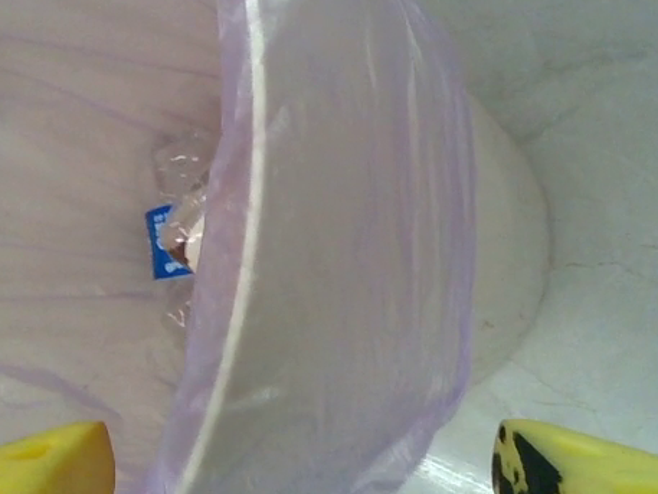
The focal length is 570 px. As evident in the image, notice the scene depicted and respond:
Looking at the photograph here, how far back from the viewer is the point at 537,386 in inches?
13.89

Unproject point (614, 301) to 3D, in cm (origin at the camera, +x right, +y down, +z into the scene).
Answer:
(16.2, 3.1, 33.3)

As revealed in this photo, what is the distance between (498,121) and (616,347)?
15.5 cm

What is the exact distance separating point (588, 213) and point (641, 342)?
0.08 meters

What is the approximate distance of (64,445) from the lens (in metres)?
0.08

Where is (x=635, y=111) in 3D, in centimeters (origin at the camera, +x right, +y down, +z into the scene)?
(17.5, -7.8, 33.2)

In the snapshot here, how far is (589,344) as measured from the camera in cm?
33.9

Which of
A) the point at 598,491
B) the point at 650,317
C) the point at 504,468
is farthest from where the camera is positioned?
the point at 650,317

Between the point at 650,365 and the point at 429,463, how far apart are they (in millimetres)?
150

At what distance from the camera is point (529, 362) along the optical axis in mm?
356

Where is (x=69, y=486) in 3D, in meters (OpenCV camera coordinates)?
(-0.036, 0.033, 0.076)

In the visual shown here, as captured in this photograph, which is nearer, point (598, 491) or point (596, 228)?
point (598, 491)

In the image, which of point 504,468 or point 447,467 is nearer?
point 504,468

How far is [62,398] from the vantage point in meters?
0.27

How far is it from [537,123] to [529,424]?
0.31 metres

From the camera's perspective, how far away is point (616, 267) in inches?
13.14

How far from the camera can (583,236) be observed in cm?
34.4

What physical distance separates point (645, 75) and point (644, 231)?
0.09 meters

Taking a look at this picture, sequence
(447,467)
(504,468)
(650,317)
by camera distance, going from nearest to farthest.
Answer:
(504,468), (650,317), (447,467)

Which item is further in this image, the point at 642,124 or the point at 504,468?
the point at 642,124

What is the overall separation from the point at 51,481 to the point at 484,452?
1.119ft

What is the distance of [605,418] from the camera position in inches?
13.08

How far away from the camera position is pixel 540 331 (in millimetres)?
354
